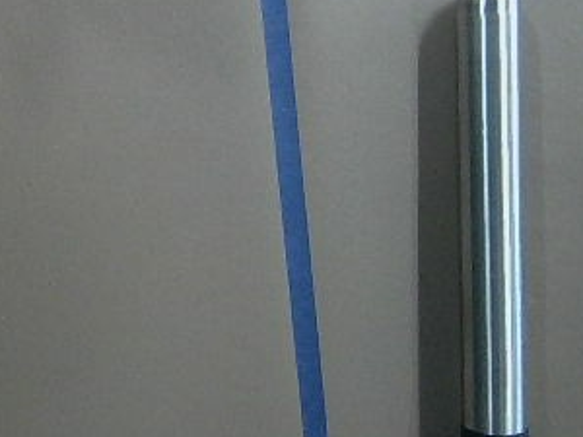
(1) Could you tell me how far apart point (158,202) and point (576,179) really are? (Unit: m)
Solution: 0.17 metres
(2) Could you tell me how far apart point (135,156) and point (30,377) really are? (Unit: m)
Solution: 0.10 metres
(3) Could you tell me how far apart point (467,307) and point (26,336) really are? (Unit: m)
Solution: 0.17 metres
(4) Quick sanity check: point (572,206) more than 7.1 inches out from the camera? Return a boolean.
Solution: true
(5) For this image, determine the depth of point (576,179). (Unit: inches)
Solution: 15 inches
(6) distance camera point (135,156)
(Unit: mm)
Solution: 348 millimetres
